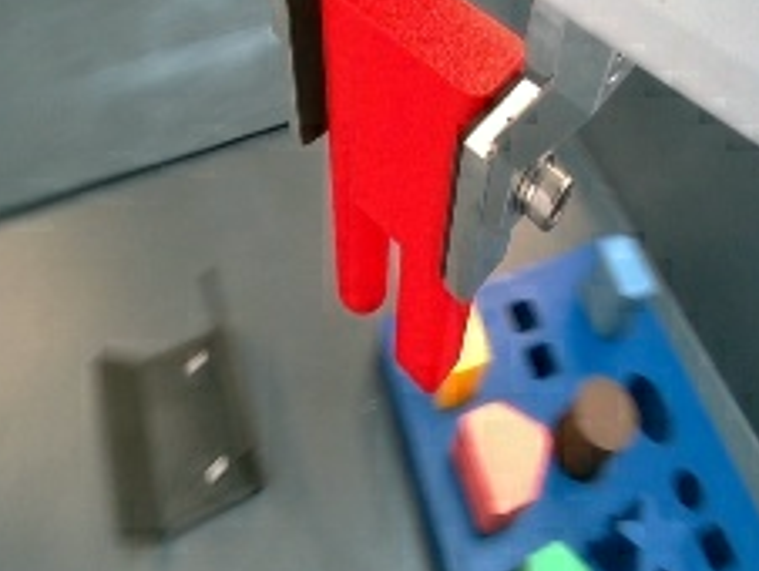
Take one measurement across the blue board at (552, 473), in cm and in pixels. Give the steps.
Physical size ≈ 23.1 cm
Opposite edges: (431, 534), (698, 400)
Apparent size = √((698 - 431)² + (534 - 400)²) = 299 px
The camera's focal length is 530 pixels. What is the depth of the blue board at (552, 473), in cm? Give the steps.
Distance = focal length · physical size / apparent size = 530 · 23.1 / 299 = 40.9 cm
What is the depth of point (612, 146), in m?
0.546
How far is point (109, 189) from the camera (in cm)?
53.9
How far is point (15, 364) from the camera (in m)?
0.458
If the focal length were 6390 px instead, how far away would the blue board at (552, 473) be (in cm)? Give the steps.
Distance = focal length · physical size / apparent size = 6390 · 23.1 / 299 = 493.7 cm
